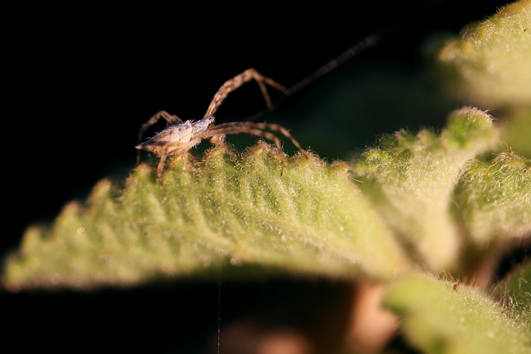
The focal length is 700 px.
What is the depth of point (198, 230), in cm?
6.3
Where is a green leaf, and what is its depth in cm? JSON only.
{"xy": [425, 182], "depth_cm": 6.0}
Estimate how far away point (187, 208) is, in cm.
6.2
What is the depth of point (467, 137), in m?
0.054
